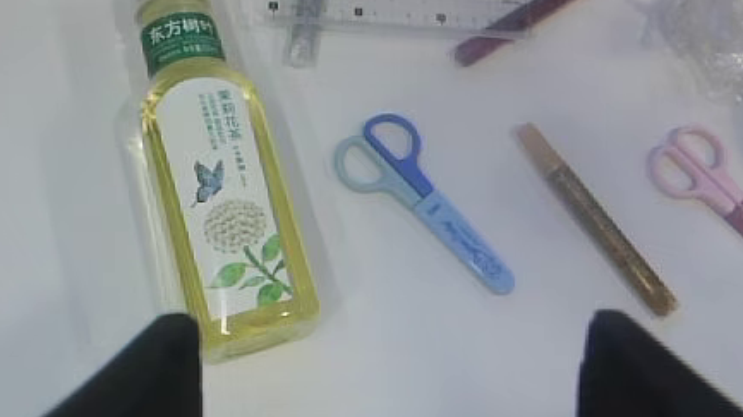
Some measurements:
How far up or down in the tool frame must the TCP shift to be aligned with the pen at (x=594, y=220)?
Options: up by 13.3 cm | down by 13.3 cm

down by 13.3 cm

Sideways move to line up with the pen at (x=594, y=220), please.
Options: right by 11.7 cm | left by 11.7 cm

right by 11.7 cm

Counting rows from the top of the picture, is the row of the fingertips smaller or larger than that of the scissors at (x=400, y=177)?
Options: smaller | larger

larger

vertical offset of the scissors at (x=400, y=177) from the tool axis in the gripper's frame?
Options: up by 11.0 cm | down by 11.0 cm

down by 11.0 cm

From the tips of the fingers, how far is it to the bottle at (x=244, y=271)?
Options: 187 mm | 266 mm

266 mm

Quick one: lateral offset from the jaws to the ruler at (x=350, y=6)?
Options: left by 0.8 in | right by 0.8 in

left by 0.8 in

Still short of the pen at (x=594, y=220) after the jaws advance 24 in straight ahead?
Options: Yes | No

No

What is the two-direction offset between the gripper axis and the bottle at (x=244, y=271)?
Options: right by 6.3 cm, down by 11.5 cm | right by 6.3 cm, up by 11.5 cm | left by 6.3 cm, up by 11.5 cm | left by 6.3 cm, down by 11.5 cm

left by 6.3 cm, down by 11.5 cm

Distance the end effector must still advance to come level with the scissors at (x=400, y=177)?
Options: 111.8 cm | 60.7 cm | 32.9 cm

32.9 cm

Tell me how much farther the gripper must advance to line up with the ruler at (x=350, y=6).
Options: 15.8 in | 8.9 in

15.8 in

